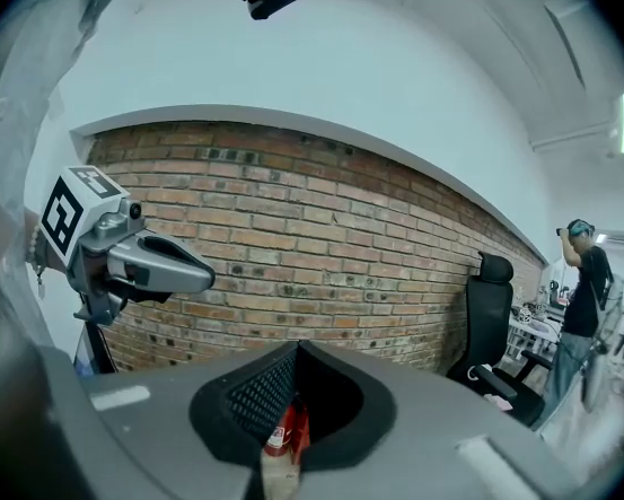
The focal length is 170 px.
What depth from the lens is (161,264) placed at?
4.81 inches

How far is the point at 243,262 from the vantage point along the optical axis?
586 mm

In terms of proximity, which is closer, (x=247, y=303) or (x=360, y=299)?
(x=247, y=303)

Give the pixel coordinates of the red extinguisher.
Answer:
(283, 427)

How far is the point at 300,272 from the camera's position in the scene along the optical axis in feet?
2.09

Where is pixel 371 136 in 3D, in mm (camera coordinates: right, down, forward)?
(209, -394, 517)

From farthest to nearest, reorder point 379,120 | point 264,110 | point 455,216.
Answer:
1. point 455,216
2. point 379,120
3. point 264,110

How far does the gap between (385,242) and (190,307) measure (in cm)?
84.9

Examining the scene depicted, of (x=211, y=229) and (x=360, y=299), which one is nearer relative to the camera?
(x=211, y=229)

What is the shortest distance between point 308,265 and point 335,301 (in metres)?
0.19

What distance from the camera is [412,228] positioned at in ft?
2.46

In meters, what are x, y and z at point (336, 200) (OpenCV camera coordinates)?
(0.098, -0.196, 0.655)

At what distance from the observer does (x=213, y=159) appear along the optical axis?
21.19 inches

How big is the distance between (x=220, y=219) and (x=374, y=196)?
0.62 meters

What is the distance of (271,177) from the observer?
0.59 m

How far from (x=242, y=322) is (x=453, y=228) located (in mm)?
1176

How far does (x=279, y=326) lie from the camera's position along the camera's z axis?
0.63 m

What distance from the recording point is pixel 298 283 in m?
0.64
